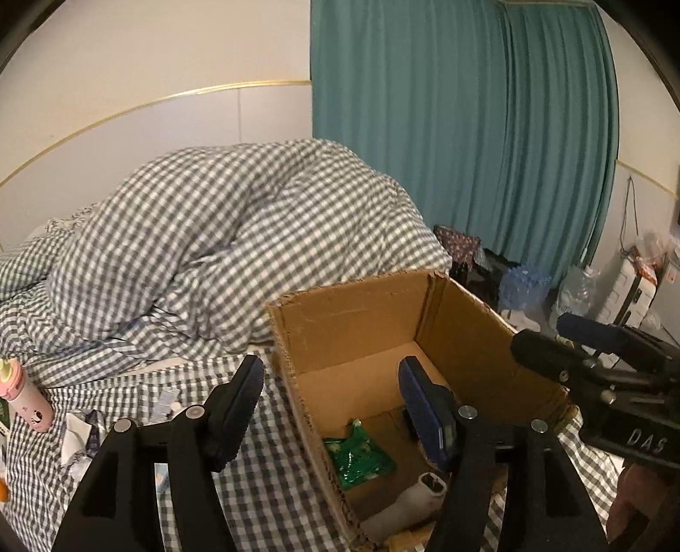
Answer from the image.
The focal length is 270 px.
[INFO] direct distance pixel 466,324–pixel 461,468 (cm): 27.9
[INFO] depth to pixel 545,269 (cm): 158.9
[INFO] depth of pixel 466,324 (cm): 30.4
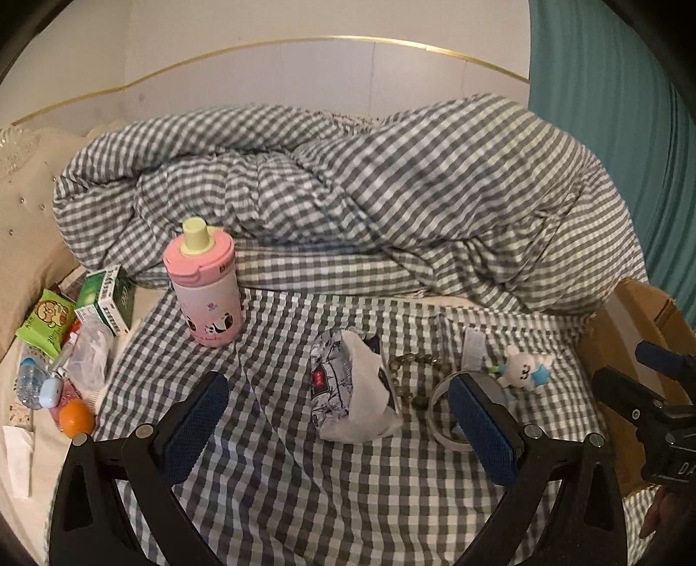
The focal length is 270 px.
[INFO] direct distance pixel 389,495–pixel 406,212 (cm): 31.0
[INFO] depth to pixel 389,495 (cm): 18.8
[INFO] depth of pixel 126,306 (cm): 32.9
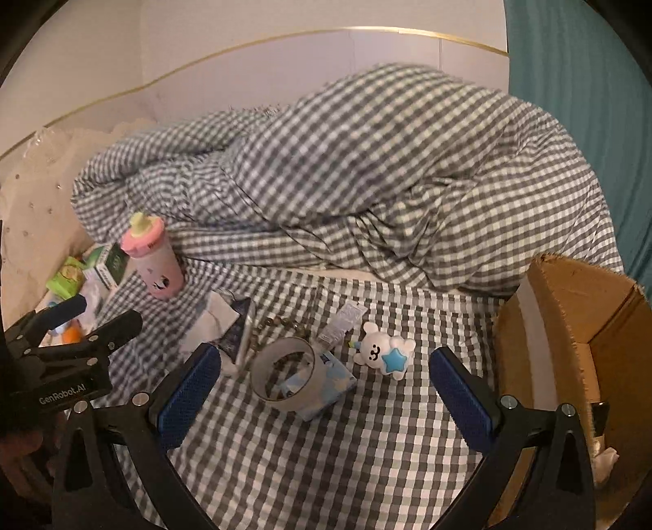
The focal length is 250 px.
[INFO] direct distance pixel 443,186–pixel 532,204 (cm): 13.7
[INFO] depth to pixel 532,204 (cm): 24.9
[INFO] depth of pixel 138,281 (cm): 41.9
